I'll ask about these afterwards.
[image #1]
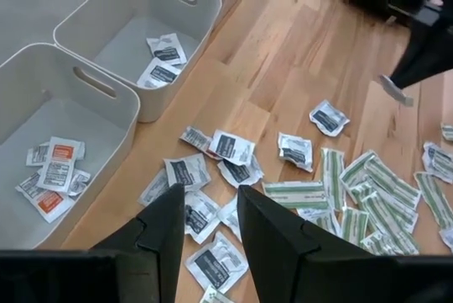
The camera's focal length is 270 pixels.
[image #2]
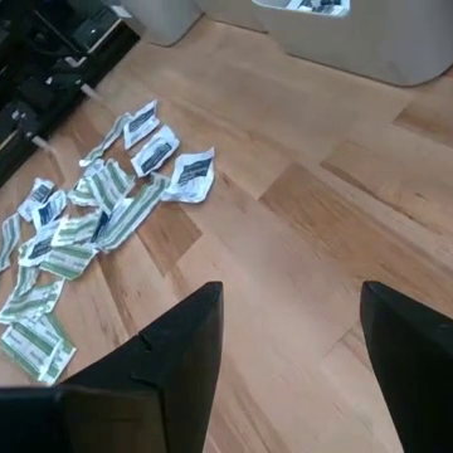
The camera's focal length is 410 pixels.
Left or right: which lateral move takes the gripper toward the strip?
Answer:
Left.
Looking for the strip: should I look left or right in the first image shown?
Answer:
Right.
